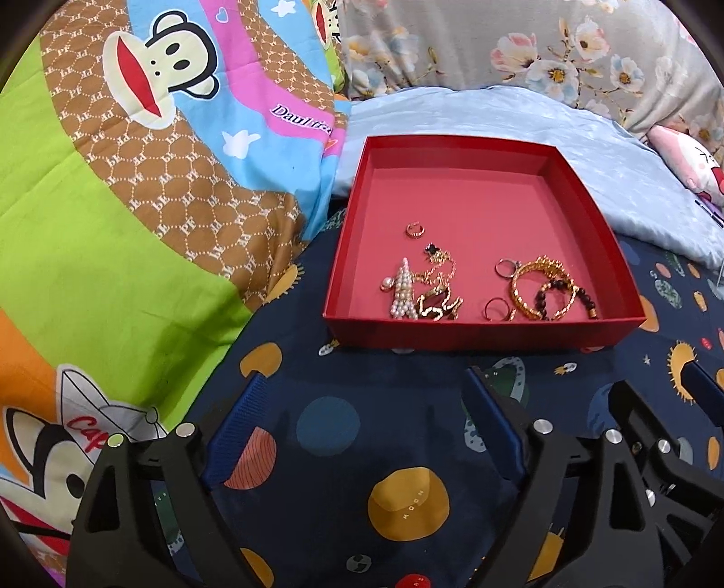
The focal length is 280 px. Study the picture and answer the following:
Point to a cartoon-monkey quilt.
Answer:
(113, 204)

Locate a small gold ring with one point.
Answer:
(415,229)

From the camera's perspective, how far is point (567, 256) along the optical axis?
216 millimetres

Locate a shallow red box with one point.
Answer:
[480,337]

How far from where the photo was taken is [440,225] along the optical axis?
259 millimetres

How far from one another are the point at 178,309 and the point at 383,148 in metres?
0.277

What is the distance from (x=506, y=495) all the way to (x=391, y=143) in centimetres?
34.7

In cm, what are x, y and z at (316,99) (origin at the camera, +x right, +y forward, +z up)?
(-8.8, 44.0, 37.7)

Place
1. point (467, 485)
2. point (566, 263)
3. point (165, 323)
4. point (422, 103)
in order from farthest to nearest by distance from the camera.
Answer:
1. point (422, 103)
2. point (566, 263)
3. point (165, 323)
4. point (467, 485)

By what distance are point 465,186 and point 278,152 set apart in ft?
0.806

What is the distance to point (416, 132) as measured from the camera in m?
0.434

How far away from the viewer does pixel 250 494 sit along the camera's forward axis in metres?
0.129

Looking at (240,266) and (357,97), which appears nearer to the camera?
(240,266)

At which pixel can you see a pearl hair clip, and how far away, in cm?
[403,292], 20.8 cm

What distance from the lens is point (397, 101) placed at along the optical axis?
69.4cm

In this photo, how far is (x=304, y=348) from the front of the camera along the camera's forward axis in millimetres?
206

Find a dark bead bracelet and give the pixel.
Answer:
(566, 296)

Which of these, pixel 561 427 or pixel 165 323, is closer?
pixel 561 427

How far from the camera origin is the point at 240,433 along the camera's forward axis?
0.085 m

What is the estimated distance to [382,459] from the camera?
0.142 m

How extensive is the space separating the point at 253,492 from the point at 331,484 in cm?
5.1

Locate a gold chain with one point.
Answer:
(441, 294)

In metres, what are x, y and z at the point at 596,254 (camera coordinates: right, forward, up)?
(0.221, 0.191, 0.037)
